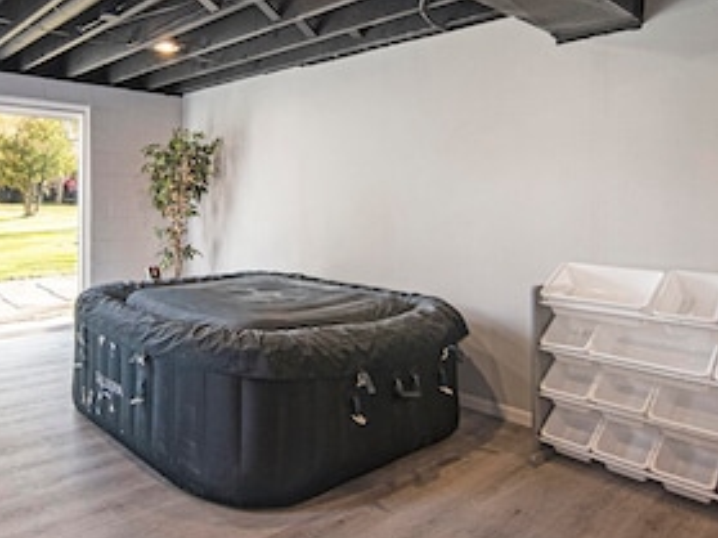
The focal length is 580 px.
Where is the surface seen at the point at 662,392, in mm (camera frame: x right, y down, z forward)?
(1280, 519, 3200)

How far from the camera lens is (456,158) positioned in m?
3.94

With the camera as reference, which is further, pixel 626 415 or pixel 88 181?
pixel 88 181

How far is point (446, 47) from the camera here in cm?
391

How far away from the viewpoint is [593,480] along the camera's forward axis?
10.5 feet

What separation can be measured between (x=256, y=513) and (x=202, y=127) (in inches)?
161

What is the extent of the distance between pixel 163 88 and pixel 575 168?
3883mm

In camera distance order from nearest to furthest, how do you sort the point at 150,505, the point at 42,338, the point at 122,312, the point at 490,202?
the point at 150,505 → the point at 122,312 → the point at 490,202 → the point at 42,338

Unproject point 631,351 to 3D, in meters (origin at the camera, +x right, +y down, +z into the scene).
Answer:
(1.18, 0.34, 3.23)

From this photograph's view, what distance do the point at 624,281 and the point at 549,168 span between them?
71 centimetres

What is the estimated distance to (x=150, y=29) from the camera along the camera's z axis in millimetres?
3735

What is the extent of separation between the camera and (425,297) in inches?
149

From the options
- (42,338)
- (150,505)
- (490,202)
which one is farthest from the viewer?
(42,338)

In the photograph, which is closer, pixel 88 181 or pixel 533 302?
pixel 533 302

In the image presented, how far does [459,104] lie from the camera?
3897 millimetres

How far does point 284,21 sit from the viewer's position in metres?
3.52

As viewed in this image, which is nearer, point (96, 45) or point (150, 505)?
point (150, 505)

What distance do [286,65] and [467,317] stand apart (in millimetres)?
2490

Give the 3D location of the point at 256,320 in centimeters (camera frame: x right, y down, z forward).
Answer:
(-56, 25, 295)

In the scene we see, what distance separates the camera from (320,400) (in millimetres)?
2675

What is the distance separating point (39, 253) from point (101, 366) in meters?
2.61

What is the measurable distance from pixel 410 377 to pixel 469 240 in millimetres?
1197

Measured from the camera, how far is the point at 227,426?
251 cm
